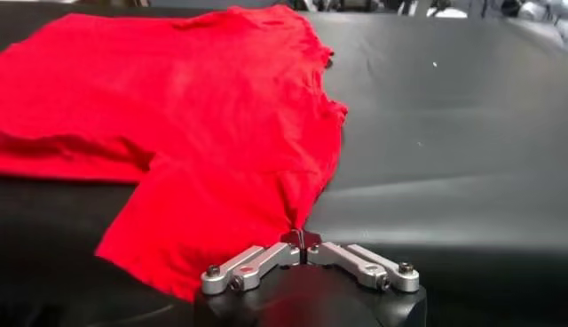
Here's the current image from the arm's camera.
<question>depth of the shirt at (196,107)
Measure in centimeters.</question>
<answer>36.9 cm.</answer>
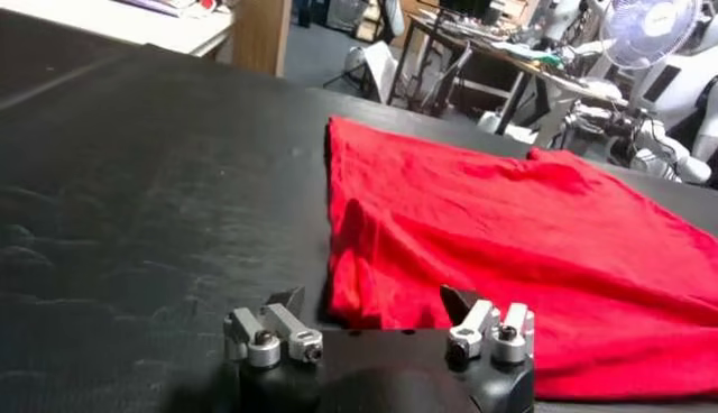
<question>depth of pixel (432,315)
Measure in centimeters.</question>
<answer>24.8 cm.</answer>
